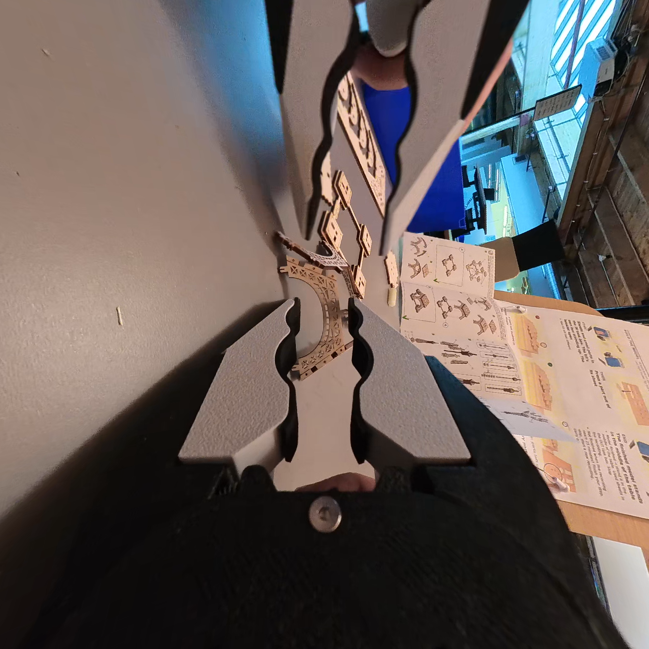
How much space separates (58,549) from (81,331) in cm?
5.1

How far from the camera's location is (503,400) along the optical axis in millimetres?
354

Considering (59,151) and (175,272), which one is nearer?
(59,151)

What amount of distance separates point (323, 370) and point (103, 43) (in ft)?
0.552

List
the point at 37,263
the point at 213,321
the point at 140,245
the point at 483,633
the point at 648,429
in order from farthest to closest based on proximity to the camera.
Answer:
the point at 648,429
the point at 213,321
the point at 140,245
the point at 37,263
the point at 483,633

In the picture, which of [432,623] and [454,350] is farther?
[454,350]

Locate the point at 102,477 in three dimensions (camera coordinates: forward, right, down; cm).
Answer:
(7.2, -5.9, 4.0)

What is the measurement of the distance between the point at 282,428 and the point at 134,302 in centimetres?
6.0

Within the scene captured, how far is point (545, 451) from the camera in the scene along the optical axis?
34.2cm

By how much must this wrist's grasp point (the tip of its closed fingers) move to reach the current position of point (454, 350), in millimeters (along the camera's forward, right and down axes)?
(232, 184, 51)

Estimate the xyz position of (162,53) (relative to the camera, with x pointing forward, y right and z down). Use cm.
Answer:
(10.0, -6.0, -10.0)

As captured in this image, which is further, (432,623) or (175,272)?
(175,272)

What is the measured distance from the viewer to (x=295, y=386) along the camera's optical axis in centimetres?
15.4

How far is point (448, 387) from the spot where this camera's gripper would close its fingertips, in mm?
87

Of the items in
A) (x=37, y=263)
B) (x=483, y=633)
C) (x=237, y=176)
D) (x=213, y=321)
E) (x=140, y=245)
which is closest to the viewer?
(x=483, y=633)

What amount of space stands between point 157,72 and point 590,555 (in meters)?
7.270

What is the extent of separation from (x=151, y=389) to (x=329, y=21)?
0.156m

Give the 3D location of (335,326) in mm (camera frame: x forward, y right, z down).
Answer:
(154, 6, 1)

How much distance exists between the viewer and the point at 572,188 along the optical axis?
4959mm

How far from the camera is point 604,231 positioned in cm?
476.7

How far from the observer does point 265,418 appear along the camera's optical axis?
0.235 ft

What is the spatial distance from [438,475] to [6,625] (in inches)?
3.70

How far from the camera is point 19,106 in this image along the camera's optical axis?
6.5 centimetres

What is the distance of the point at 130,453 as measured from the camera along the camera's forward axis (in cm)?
6.3

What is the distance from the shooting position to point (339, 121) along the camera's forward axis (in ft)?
0.849

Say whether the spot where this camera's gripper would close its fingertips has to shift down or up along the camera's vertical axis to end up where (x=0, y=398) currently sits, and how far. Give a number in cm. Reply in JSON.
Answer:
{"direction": "down", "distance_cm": 3.0}

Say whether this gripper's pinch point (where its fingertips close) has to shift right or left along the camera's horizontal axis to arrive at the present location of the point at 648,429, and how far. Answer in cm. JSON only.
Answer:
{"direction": "right", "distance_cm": 42.7}
